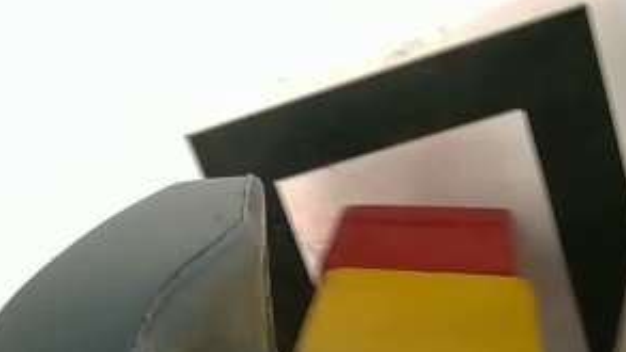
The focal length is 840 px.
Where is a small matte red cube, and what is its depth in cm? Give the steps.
Position in the image: (428, 240)
Endpoints: (334, 238), (511, 241)
Apparent span = sqrt((511 - 334)^2 + (241 - 238)^2) = 177 px
Actual span: about 3.9 cm
Distance = focal length * actual span / apparent span = 840 * 3.9 / 177 = 18.5 cm
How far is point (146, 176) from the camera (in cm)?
21.9
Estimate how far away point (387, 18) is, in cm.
18.8
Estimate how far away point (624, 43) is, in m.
0.178
